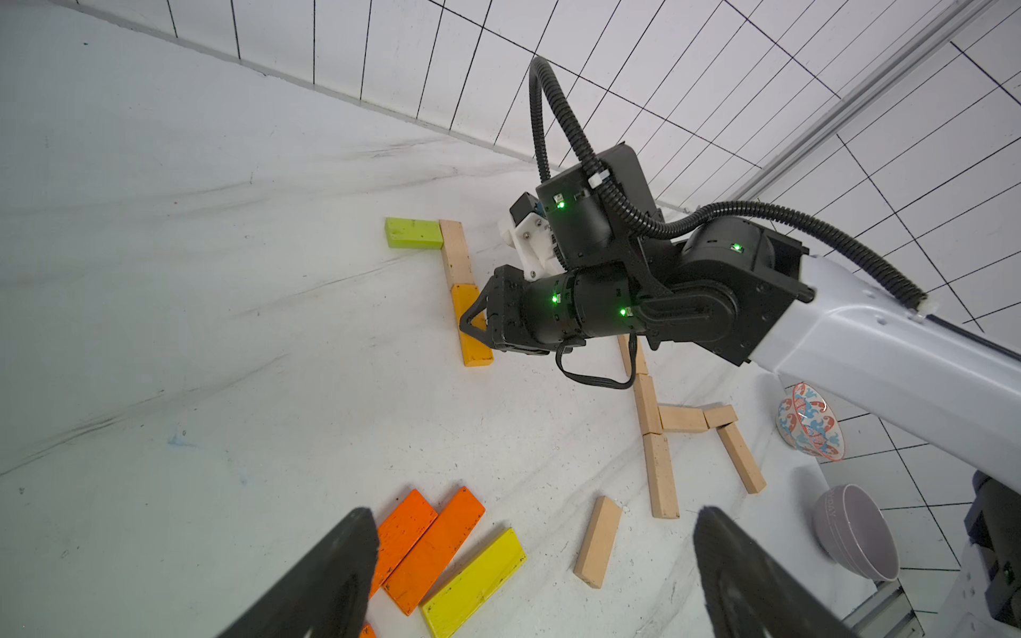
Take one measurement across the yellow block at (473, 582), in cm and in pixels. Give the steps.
Real size: about 3.0 cm
Opposite edges: (462, 570), (487, 599)
Size in the image = sqrt((487 - 462)^2 + (599 - 570)^2) = 38 px
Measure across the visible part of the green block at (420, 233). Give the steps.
Real size: about 6.2 cm
Opposite edges: (386, 232), (441, 234)
Size in the image = sqrt((441 - 386)^2 + (234 - 232)^2) = 55 px
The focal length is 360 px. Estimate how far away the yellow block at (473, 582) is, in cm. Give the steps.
Distance from the camera = focal length * real size / size in the image = 360 * 3.0 / 38 = 28.4 cm
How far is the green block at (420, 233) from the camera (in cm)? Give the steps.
Distance from the camera = focal length * real size / size in the image = 360 * 6.2 / 55 = 40.6 cm
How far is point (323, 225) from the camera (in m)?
0.376
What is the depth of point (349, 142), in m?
0.438
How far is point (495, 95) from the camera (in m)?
0.533
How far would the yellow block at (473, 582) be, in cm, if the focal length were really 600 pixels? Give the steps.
Distance from the camera = focal length * real size / size in the image = 600 * 3.0 / 38 = 47.4 cm
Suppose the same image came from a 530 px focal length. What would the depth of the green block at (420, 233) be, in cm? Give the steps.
Distance from the camera = focal length * real size / size in the image = 530 * 6.2 / 55 = 59.7 cm
